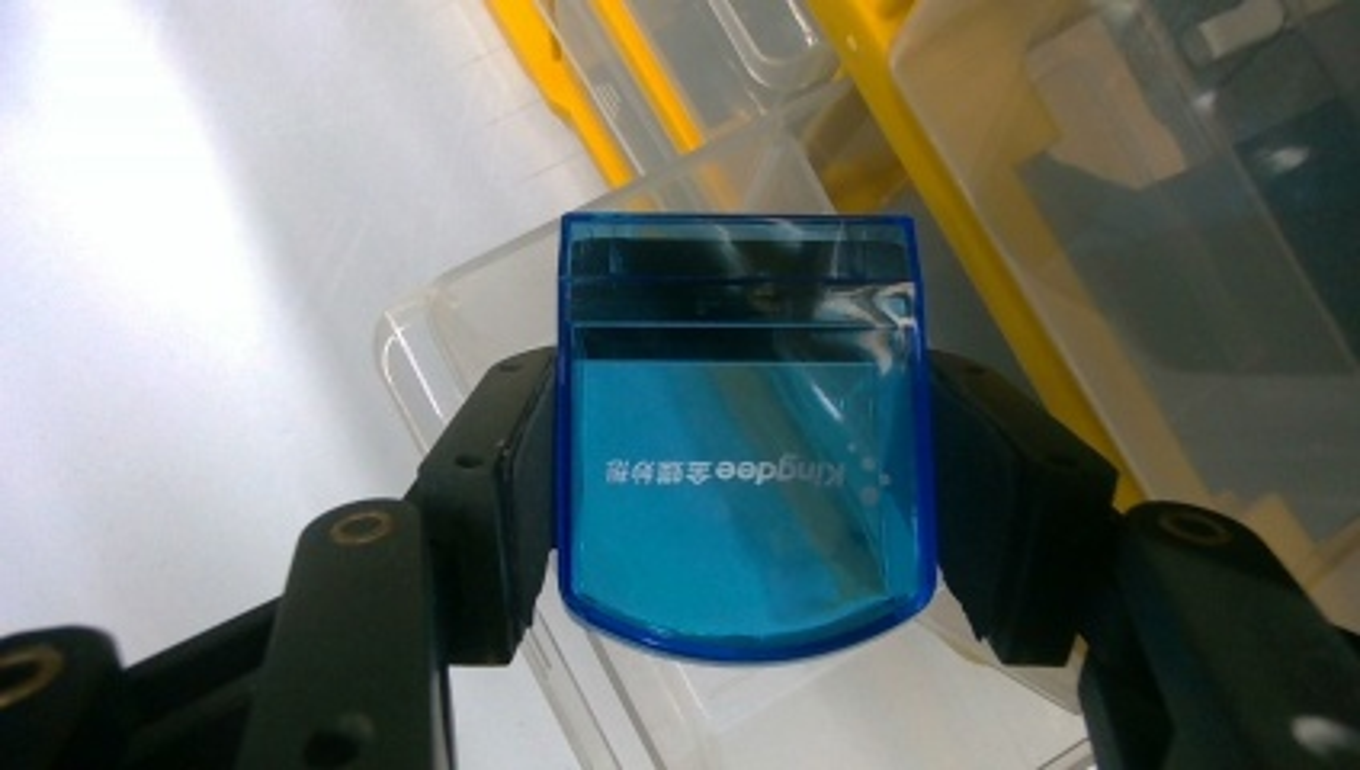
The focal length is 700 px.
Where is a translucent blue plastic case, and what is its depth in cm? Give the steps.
Position in the image: (748, 502)
Opposite edges: (745, 216), (745, 659)
Size in pixels = 659 - 216 = 443 px
True size ≈ 5.3 cm
Depth = focal length × true size / size in pixels = 700 × 5.3 / 443 = 8.4 cm
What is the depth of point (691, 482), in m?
0.083
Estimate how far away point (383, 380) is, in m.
0.299
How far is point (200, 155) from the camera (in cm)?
29.8
